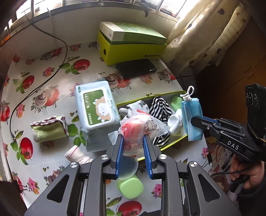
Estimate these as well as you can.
> How much distance lies between the black phone @ <136, 67> and the rolled green towel @ <50, 129>, point to point (millimeters)? No need to be exact. Format: JSON
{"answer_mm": 359}
> Find the depth of the large green box @ <131, 44>. Give it in millimeters. No need to be exact. Format: JSON
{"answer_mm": 305}
> Check whether the distance from the camera to the wet wipes pack @ <95, 108> exceeds 300 millimeters. Format: JSON
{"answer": false}
> quick q: the white rolled cloth @ <76, 154> under 77 millimeters from the cam? Format: JSON
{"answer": false}
> Which is more close to camera, the black phone @ <136, 67> or the green container @ <131, 187>? Format: JSON
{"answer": "green container"}
> Between the green container @ <131, 187> and the large green box @ <131, 44>, what's the distance (millimeters)? No need to be exact. Format: JSON
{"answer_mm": 413}
> Which is closer to the camera if you compare the spot at pixel <159, 116> and the rolled green towel @ <50, 129>? Format: JSON
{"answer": "rolled green towel @ <50, 129>"}
